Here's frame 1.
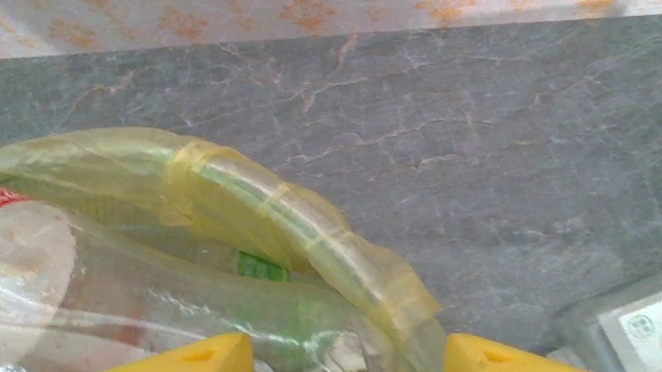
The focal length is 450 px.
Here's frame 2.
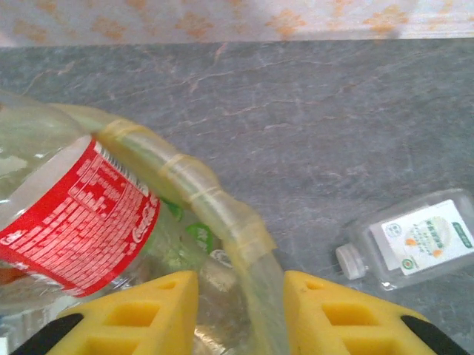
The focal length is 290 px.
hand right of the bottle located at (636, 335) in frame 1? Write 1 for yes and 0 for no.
0
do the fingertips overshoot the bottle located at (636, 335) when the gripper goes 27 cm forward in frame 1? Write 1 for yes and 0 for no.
1
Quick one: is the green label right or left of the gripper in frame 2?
right
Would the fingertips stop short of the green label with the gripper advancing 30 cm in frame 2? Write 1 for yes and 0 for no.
0
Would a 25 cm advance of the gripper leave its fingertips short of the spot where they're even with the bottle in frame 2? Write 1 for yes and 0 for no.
0
